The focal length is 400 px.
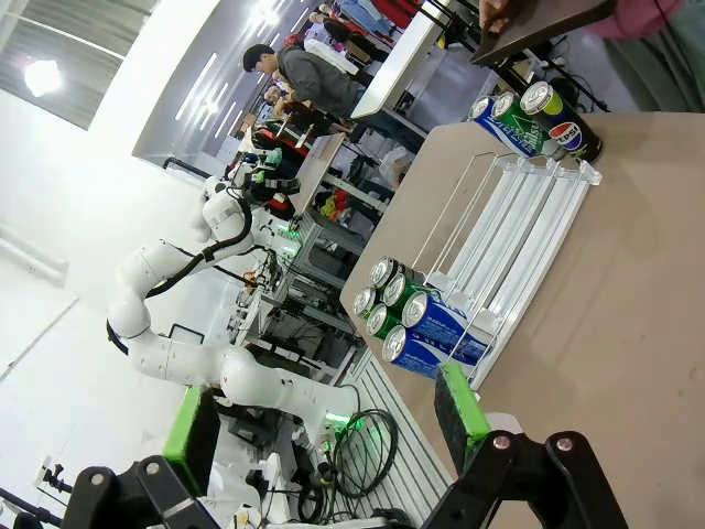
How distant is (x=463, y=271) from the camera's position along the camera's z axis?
0.69 meters

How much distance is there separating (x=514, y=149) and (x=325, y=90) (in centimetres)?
247.6

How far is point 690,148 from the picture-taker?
35.1 centimetres

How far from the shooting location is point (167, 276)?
98.4 cm

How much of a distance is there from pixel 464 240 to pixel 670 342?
46.1cm

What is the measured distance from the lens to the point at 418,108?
3904 mm

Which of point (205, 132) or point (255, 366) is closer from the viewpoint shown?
point (255, 366)

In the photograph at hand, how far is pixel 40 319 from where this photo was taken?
2985mm

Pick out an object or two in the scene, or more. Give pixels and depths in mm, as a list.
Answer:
- rack (518,220): 607 mm

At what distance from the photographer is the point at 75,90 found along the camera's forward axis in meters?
3.26

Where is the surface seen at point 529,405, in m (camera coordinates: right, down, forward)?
(0.220, 0.164, 0.451)

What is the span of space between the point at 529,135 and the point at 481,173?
21.9cm

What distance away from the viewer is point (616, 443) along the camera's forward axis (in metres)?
0.32

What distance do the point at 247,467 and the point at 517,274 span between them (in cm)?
118.5

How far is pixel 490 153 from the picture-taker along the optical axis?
0.78 m

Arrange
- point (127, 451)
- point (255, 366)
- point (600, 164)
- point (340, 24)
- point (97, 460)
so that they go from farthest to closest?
point (340, 24) > point (127, 451) > point (97, 460) > point (255, 366) > point (600, 164)

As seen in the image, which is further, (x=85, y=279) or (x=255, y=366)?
(x=85, y=279)

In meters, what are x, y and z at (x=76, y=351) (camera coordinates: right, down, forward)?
(-2.493, 0.701, 2.980)
